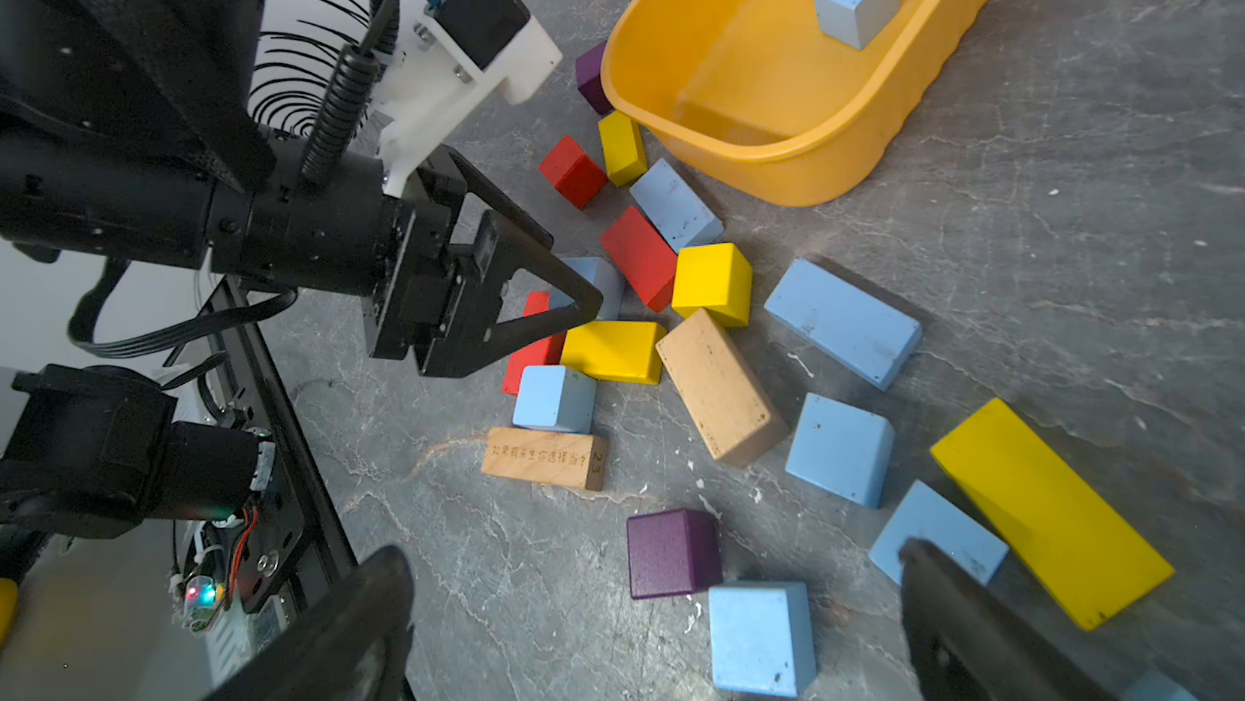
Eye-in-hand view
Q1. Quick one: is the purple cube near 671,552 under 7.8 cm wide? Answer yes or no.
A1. Yes.

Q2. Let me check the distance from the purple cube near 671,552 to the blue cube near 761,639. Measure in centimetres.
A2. 4.2 cm.

